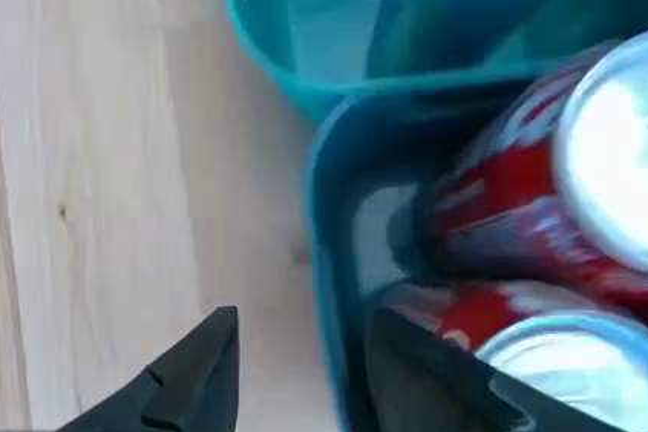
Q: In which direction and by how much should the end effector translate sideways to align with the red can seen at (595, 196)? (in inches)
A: 2.3in right
